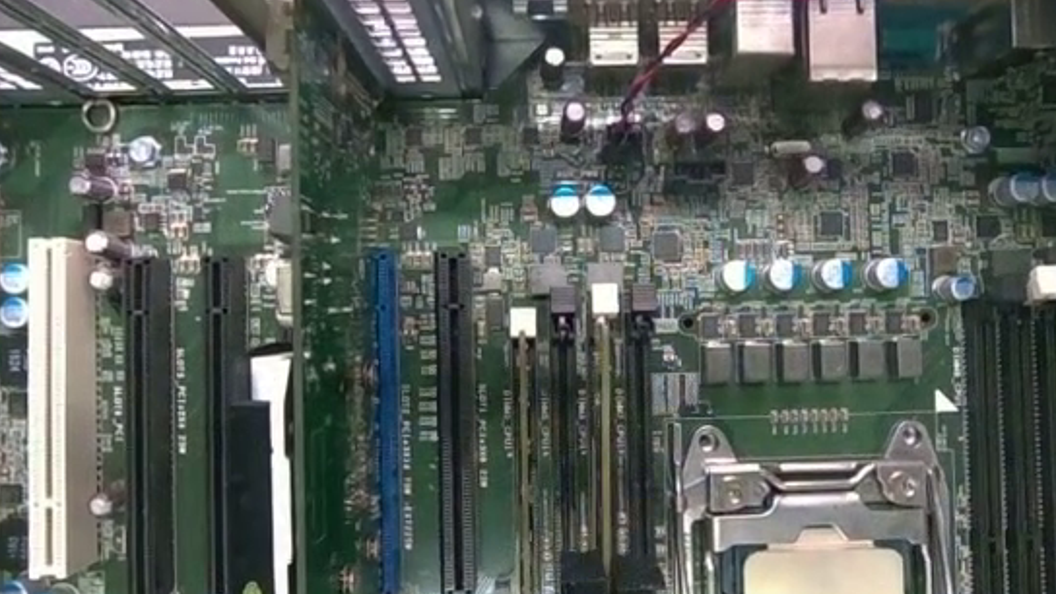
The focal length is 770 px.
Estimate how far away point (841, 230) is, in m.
0.211
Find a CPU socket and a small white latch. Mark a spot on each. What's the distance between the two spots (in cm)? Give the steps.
CPU socket: at (820, 593), depth ≈ 20.1 cm
Small white latch: at (608, 299), depth ≈ 19.1 cm
Difference across the image ≈ 9.6 cm
Depth difference = 20.1 − 19.1 = 1.0 cm
Distance = √(difference across the image² + depth difference²) = √(9.6² + 1.0²) = 9.7 cm
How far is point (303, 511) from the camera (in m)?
0.137
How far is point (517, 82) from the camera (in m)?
0.212
